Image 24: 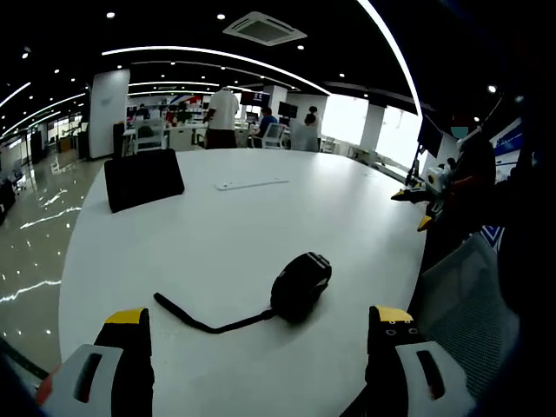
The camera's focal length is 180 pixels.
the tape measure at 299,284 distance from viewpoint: 21.0 centimetres
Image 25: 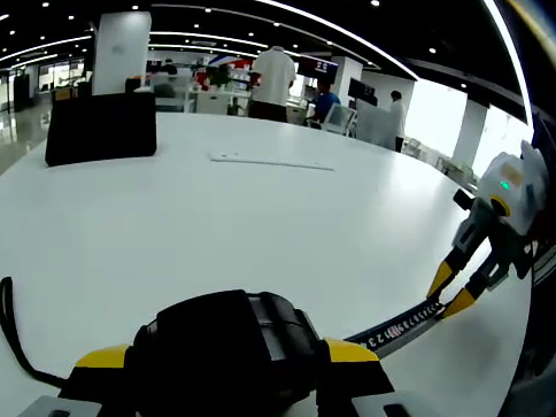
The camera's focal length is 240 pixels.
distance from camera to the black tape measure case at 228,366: 6.4 centimetres
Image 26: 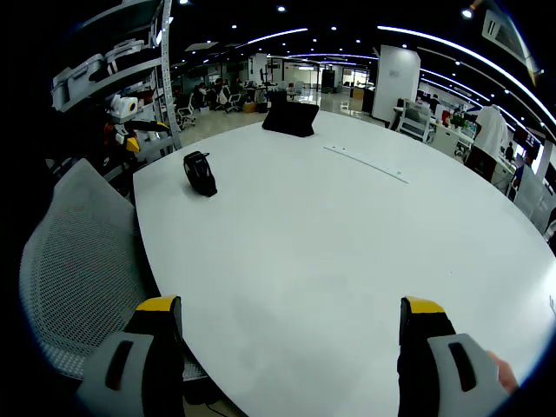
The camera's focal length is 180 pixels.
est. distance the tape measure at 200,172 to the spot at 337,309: 35.7 centimetres
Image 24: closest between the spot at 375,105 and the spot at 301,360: the spot at 301,360
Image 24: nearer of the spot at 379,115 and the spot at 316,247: the spot at 316,247
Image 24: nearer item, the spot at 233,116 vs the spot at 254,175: the spot at 254,175
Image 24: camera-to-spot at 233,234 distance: 37.9 centimetres
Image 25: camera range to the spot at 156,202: 27.2 centimetres
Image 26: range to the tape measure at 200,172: 35.8 centimetres
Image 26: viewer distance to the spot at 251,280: 23.9 centimetres
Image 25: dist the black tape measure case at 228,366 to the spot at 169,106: 303.6 centimetres
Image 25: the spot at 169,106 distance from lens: 252.0 centimetres
